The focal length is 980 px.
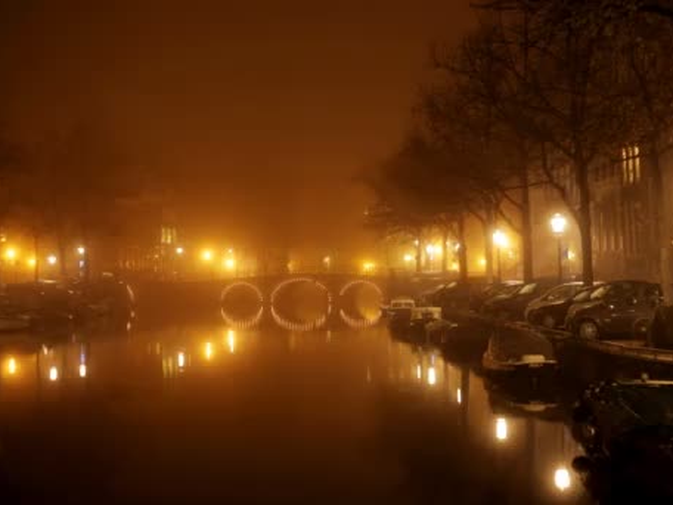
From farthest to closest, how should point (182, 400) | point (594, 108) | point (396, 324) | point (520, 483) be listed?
point (396, 324) > point (594, 108) > point (182, 400) > point (520, 483)

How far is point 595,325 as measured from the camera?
1177 inches

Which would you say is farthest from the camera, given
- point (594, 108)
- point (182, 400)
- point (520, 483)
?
point (594, 108)

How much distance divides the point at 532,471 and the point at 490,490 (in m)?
1.51

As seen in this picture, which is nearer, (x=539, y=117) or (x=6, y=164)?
(x=539, y=117)

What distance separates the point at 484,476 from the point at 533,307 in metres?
20.5

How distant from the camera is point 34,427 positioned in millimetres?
22929

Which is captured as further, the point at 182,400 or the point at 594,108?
the point at 594,108

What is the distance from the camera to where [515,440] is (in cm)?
1934

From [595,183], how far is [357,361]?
35540mm

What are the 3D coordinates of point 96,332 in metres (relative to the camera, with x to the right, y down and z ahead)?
(-12.99, 4.36, 53.89)

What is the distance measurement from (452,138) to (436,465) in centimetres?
3306

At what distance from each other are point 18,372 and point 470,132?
75.7 ft

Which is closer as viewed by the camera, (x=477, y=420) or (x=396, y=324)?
(x=477, y=420)

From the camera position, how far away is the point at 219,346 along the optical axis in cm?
4722

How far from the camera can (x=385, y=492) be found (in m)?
15.5

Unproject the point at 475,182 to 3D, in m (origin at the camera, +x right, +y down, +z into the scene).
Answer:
(7.14, -3.59, 50.13)

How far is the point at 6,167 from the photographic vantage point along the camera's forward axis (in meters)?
55.8

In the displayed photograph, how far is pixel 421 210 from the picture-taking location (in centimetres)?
6558

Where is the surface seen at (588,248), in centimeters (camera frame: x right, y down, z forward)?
(915, -13, 3545)

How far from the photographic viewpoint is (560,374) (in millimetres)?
28625

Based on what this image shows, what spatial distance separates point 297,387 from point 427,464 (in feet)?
43.8

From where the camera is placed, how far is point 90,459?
18789 millimetres
